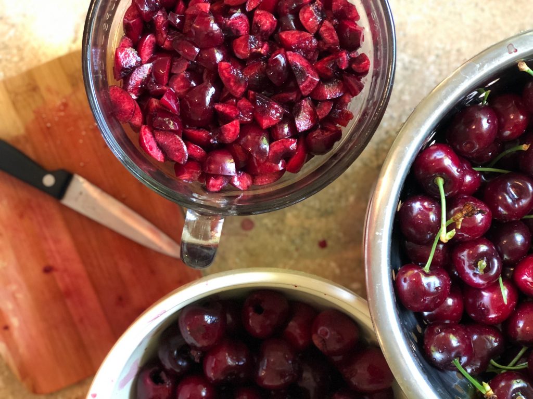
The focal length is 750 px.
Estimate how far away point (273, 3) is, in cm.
39.5
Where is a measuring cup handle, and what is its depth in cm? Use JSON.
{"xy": [200, 239], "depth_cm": 41.4}
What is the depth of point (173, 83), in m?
0.395
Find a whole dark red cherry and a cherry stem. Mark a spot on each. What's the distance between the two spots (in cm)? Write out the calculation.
Whole dark red cherry: pixel (439, 168), depth ≈ 36.7 cm
Cherry stem: pixel (443, 212), depth ≈ 36.4 cm
Offset across the image ≈ 2.2 cm
Depth offset = 36.7 - 36.4 = 0.3 cm
Straight-line distance = √(offset across the image² + depth offset²) = √(2.2² + 0.3²) = 2.2 cm
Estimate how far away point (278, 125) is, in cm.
39.3
